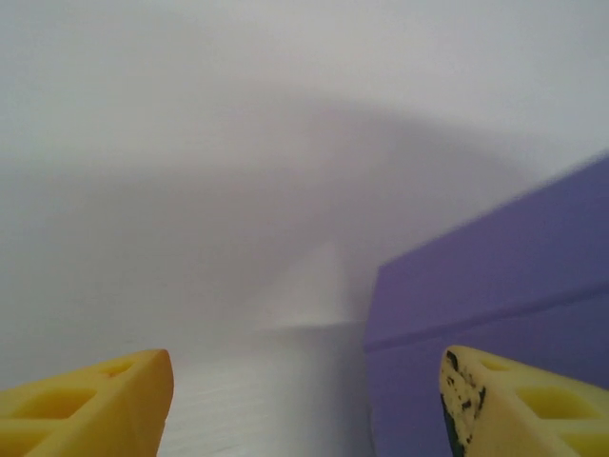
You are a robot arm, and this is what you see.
[request] depth from camera for pixel (x=298, y=240)
Report lengths in cm.
[reply] About 19.8 cm.
[request] between pixel (x=16, y=266) and pixel (x=558, y=17) which is further from camera
[reply] The farther one is pixel (x=558, y=17).
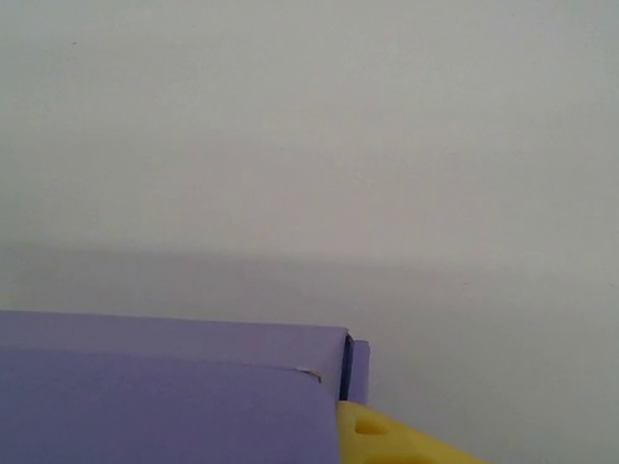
[request] depth from camera for pixel (x=25, y=129)
Report lengths in cm.
[reply] About 28.7 cm.
[request] between pixel (x=107, y=274) and pixel (x=260, y=430) which is further from camera
[reply] The farther one is pixel (x=107, y=274).
